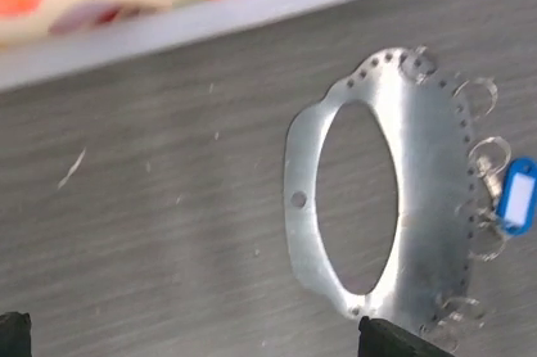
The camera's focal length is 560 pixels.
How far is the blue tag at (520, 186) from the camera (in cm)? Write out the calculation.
True span ≈ 4.8 cm
Edges: (510, 234), (527, 158)
Span in pixels = sqrt((527 - 510)^2 + (234 - 158)^2) = 78 px
Distance from the camera = focal length * true span / span in pixels = 560 * 4.8 / 78 = 34.5 cm
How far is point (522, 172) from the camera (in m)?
0.34
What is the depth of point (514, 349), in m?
0.34
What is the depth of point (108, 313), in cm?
31.2
